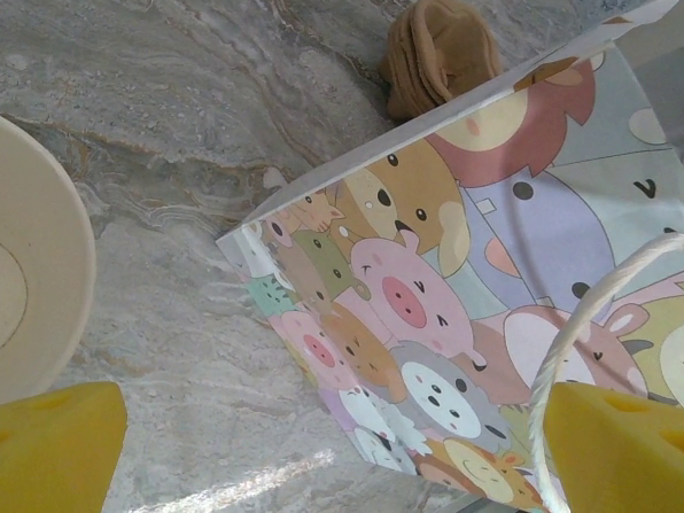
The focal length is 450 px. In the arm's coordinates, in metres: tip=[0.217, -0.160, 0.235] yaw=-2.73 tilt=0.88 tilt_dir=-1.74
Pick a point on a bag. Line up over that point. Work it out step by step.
Bag: pixel (460, 308)
Where the gripper would land: (135, 372)
Error right in the picture ≈ 0.082 m
Error up in the picture ≈ 0.028 m
Picture right, in the arm's axes = (cos(yaw), sin(yaw)) = (cos(-2.73), sin(-2.73)) = (-0.916, -0.400)
Picture up, in the arm's axes = (-sin(yaw), cos(yaw)) = (0.400, -0.916)
Move = error right × picture right + error up × picture up = 0.082 × (-0.916, -0.400) + 0.028 × (0.400, -0.916) = (-0.064, -0.058) m
Goal = tip + move = (0.217, -0.160) + (-0.064, -0.058) = (0.153, -0.218) m
Distance to move = √((-0.064)² + (-0.058)²) = 0.086 m
Lined up already (within 0.02 m)? 0.086 ≥ 0.02, so no
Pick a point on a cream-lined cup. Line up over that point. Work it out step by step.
Cream-lined cup: pixel (1, 295)
Where the gripper would land: (135, 372)
Error right in the picture ≈ -0.070 m
Error up in the picture ≈ 0.035 m
Picture right, in the arm's axes = (cos(yaw), sin(yaw)) = (cos(-2.73), sin(-2.73)) = (-0.916, -0.400)
Picture up, in the arm's axes = (-sin(yaw), cos(yaw)) = (0.400, -0.916)
Move = error right × picture right + error up × picture up = -0.070 × (-0.916, -0.400) + 0.035 × (0.400, -0.916) = (0.078, -0.004) m
Goal = tip + move = (0.217, -0.160) + (0.078, -0.004) = (0.295, -0.164) m
Distance to move = √(0.078² + (-0.004)²) = 0.078 m
Lined up already (within 0.02 m)? 0.078 ≥ 0.02, so no
